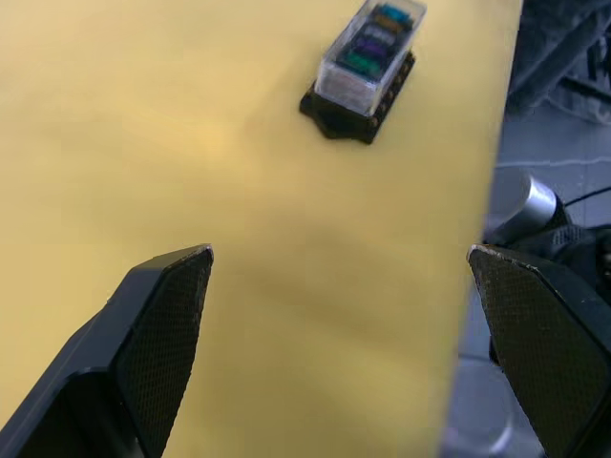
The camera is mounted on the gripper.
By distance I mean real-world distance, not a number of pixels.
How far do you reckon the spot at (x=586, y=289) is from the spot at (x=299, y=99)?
around 18.7 cm
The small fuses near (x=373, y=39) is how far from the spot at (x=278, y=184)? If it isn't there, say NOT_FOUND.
around 9.7 cm
